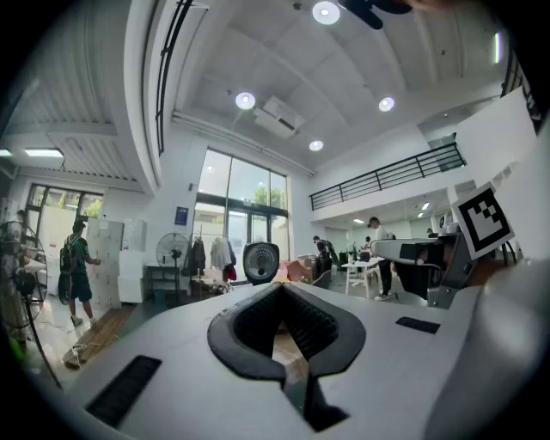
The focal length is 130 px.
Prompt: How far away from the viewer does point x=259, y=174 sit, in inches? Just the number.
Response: 195.0

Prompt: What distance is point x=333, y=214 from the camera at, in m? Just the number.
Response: 5.062

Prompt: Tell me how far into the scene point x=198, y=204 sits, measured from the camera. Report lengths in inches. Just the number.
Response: 129.5

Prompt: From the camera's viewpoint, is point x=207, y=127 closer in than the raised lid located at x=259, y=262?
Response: no

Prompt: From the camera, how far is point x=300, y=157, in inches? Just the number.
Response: 236.0

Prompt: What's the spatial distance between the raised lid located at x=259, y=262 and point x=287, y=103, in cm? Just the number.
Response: 503.7

